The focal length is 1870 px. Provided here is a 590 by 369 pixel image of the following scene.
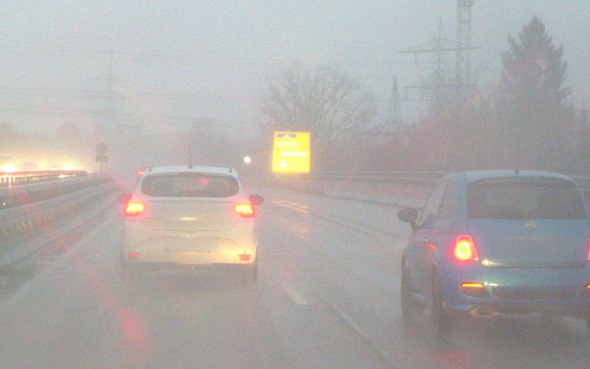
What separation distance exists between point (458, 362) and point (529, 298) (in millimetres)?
777

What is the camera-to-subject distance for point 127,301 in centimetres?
2197

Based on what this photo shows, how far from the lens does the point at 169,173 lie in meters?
22.3

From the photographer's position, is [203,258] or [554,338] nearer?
[554,338]

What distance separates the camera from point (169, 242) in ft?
72.1

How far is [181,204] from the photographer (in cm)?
2200

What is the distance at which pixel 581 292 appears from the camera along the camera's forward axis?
50.4 feet

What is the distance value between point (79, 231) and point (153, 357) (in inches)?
67.8

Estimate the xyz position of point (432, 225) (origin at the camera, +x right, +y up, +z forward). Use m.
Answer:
(1.14, -0.34, 15.57)

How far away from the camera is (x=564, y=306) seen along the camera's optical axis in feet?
50.6

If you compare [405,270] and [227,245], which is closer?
[405,270]

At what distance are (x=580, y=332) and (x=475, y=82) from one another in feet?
7.23

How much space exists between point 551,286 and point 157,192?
7.65m

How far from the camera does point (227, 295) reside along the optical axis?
72.5ft

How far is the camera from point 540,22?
1543 cm

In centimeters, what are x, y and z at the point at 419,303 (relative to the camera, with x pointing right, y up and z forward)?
(102, -98, 1549)

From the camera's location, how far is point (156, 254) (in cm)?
2199

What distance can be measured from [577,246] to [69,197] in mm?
7953

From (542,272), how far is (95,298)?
7798mm

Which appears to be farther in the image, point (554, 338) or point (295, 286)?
point (295, 286)

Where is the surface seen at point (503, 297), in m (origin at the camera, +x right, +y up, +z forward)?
(1.70, -0.92, 15.34)
